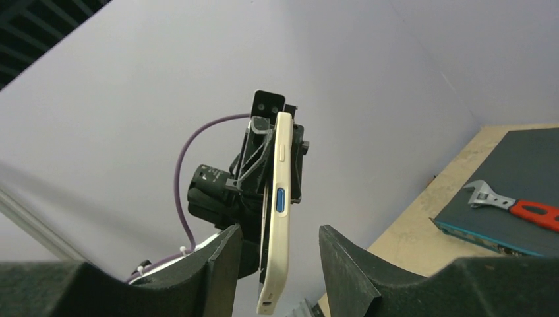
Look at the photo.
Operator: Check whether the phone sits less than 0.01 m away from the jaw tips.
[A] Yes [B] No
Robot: [B]
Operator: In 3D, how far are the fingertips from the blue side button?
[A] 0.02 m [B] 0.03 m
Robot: [B]
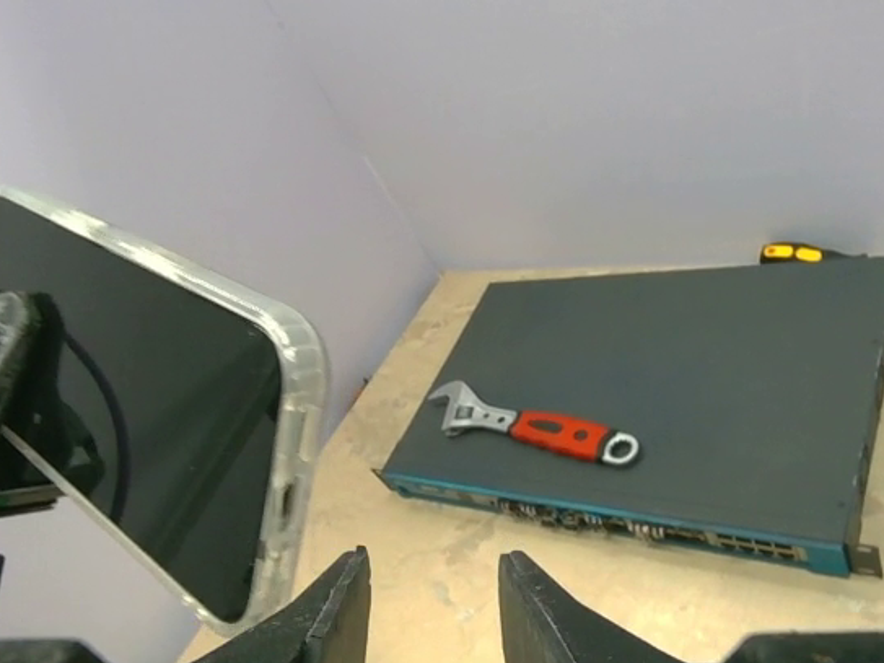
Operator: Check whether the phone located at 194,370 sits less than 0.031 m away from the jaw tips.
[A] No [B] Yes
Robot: [A]
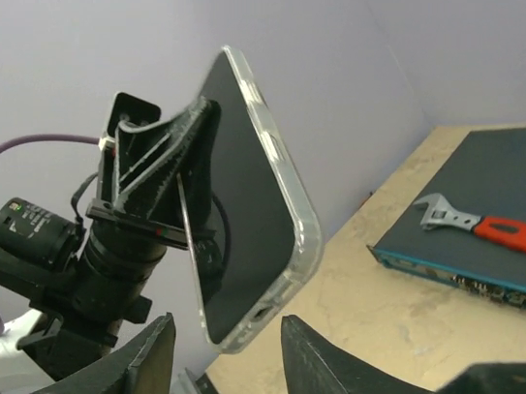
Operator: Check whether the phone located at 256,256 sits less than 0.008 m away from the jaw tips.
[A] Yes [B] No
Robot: [B]
